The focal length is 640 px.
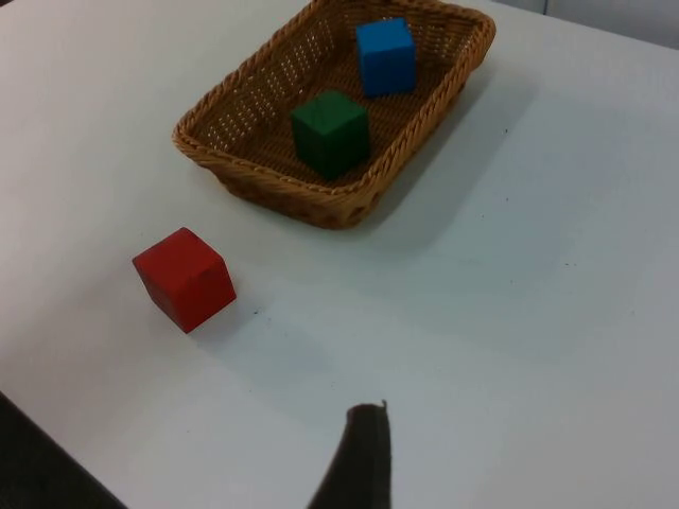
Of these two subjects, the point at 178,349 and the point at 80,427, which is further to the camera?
the point at 178,349

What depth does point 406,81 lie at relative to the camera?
2.088 feet

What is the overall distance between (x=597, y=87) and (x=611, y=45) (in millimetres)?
81

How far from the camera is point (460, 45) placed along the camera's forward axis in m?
0.644

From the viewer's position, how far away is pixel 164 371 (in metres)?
0.468

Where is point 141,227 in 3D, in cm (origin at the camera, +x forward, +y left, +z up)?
(57.0, 17.3, 4.0)

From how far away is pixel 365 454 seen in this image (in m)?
0.094

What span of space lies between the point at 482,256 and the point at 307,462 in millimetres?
215

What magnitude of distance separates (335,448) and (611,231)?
0.282 meters

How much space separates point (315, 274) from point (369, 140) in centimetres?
16.0

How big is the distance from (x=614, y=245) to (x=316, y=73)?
344 mm

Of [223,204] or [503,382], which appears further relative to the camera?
[223,204]

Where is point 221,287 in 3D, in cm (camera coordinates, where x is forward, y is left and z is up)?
(48.7, 8.8, -1.2)

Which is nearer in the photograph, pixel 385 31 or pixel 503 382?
pixel 503 382

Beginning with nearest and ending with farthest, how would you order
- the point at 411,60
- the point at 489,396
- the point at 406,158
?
the point at 489,396 < the point at 406,158 < the point at 411,60

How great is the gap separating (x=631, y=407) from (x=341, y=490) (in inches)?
15.32

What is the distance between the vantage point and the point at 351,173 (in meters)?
0.576

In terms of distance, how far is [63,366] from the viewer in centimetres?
47.9

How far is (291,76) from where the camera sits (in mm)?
647

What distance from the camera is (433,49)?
0.663 meters

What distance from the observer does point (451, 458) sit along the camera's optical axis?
40.7 cm

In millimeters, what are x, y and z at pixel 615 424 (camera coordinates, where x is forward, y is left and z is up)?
(413, -175, -96)

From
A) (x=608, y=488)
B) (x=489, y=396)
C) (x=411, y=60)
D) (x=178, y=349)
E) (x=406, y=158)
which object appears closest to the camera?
(x=608, y=488)
